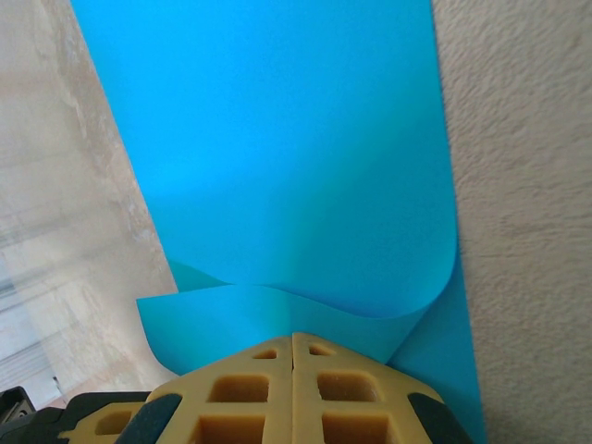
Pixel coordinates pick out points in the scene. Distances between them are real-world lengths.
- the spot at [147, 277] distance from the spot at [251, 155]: 9 centimetres.
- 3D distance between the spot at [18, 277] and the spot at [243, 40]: 54 centimetres.
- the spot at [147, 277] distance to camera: 15 centimetres.
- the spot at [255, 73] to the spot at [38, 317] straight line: 55 centimetres.
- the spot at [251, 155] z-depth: 8 centimetres.
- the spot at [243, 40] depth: 7 centimetres.
